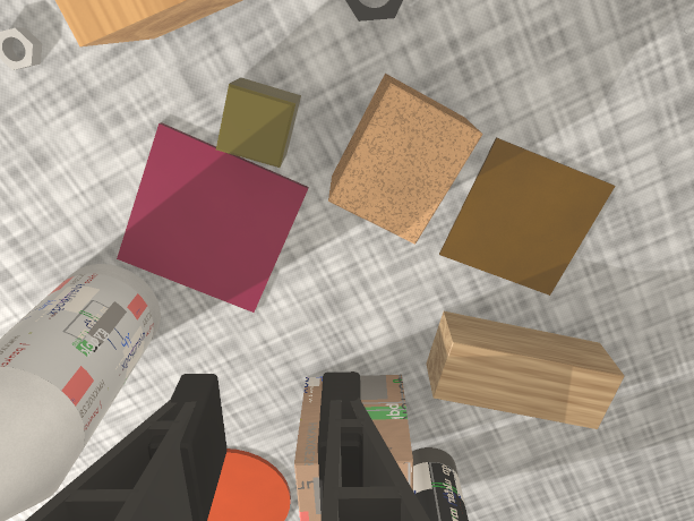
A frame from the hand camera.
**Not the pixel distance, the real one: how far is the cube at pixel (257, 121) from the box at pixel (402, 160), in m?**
0.078

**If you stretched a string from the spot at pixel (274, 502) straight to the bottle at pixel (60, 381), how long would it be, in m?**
0.231

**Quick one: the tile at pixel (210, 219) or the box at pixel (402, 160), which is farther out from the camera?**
tile

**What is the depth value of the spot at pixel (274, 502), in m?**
0.436

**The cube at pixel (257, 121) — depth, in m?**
0.289

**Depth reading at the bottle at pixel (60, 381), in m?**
0.263

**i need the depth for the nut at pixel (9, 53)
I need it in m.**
0.305

